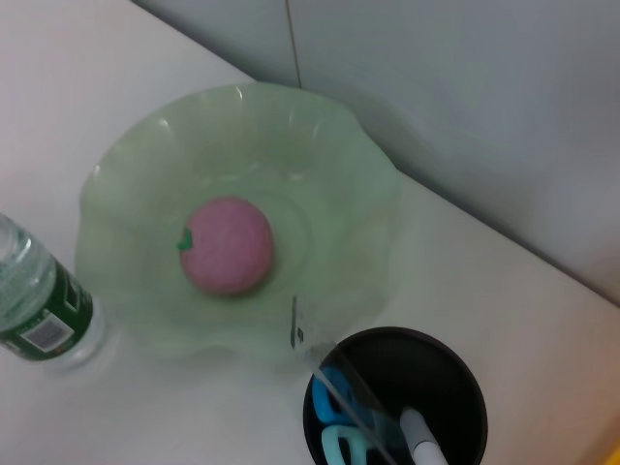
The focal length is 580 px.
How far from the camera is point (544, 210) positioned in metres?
0.383

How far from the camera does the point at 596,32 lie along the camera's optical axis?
0.270 m

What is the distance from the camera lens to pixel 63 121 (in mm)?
512

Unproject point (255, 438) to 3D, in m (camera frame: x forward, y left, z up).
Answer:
(0.366, 0.038, -0.127)

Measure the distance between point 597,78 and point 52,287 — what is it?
310 millimetres

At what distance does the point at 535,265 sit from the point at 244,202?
8.05 inches

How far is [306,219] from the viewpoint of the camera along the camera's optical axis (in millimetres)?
437

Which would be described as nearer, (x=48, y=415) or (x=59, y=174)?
(x=48, y=415)

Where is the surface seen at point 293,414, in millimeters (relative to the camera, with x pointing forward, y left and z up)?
(372, 15, -114)

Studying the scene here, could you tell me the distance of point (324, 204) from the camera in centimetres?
43.7

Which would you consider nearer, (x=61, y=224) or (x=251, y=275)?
(x=251, y=275)

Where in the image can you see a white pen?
(423, 439)

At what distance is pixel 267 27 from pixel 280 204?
14.3 centimetres

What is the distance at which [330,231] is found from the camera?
427mm

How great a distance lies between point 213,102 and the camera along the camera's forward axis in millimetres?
442

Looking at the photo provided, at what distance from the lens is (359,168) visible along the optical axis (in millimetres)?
410

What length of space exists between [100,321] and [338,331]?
160 millimetres

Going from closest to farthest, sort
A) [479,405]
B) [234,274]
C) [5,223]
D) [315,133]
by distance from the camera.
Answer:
[479,405] → [5,223] → [234,274] → [315,133]
